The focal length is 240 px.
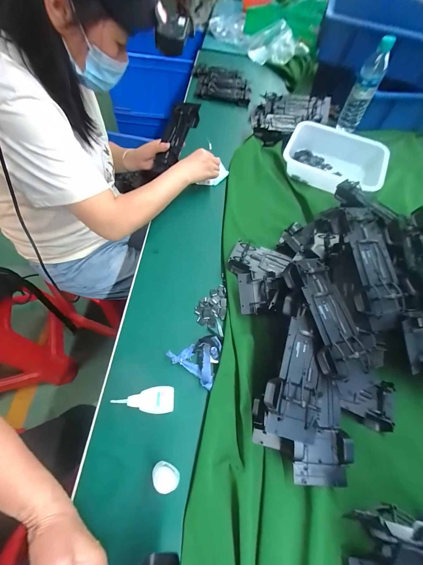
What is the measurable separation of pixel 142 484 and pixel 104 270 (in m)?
0.494

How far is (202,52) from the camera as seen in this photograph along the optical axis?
1.102 m

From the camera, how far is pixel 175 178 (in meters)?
0.499

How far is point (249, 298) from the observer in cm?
42.4

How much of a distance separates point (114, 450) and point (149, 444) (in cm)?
4.5

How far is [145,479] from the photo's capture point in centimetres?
31.0

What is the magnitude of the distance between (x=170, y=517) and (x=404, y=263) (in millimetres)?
503

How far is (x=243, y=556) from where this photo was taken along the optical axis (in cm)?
27.3

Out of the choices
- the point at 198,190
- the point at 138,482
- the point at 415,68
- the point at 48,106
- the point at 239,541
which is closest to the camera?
the point at 239,541

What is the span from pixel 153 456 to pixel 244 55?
1.539m

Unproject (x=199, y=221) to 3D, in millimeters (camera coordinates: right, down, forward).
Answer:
(-29, -150, 592)

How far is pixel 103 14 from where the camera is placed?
0.367 meters

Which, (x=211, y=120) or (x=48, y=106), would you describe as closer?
(x=48, y=106)

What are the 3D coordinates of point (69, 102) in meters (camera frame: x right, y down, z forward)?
(-0.255, -0.323, 0.433)

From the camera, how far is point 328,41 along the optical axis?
780 mm

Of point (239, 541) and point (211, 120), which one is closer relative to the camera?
point (239, 541)

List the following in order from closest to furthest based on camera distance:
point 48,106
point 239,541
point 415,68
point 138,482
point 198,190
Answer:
point 239,541, point 138,482, point 48,106, point 198,190, point 415,68

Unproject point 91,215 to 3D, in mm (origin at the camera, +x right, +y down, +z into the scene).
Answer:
(-215, -120, 431)

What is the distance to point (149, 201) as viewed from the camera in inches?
18.41

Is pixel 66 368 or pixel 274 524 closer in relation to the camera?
pixel 274 524

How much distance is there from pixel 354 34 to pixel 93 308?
132.9cm

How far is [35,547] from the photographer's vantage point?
0.787 feet

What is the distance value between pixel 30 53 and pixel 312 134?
2.099ft
